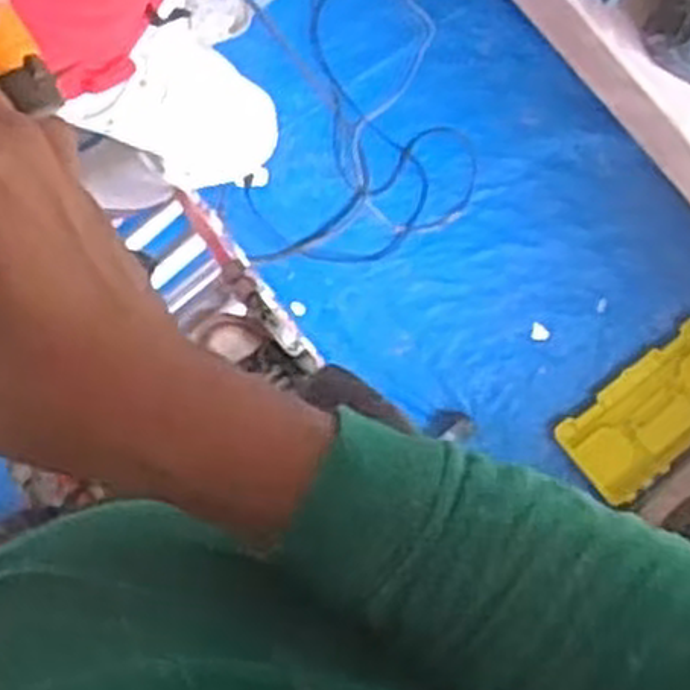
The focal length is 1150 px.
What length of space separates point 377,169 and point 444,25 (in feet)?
1.00

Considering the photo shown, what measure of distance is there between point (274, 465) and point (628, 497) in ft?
6.48

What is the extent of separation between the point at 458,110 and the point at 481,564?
1.91m

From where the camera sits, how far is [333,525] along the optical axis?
343 millimetres

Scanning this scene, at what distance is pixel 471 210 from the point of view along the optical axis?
220.9 cm

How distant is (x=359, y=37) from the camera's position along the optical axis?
2.16 metres

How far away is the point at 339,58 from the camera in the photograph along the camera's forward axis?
85.66 inches

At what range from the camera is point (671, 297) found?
2.23m

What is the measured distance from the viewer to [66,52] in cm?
124.9

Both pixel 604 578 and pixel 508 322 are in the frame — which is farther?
pixel 508 322

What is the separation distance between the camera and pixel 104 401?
33.1 cm

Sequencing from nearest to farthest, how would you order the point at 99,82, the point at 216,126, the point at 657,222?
1. the point at 99,82
2. the point at 216,126
3. the point at 657,222

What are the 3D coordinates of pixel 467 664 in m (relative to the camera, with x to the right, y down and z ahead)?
(0.036, 0.093, 0.344)

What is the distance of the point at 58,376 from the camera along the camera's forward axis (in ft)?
1.08

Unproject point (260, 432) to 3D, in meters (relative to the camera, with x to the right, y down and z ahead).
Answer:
(-0.024, 0.025, 0.336)

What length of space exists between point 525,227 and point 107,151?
0.86 m

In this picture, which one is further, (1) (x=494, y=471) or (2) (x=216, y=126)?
(2) (x=216, y=126)

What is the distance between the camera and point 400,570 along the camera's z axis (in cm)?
33.8

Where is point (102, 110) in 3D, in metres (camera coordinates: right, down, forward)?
(-0.287, -0.280, 1.365)

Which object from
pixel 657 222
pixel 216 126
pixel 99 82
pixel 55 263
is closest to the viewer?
pixel 55 263

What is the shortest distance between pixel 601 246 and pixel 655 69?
657 millimetres

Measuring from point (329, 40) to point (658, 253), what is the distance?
76.5 cm

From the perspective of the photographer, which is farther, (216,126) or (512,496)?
(216,126)
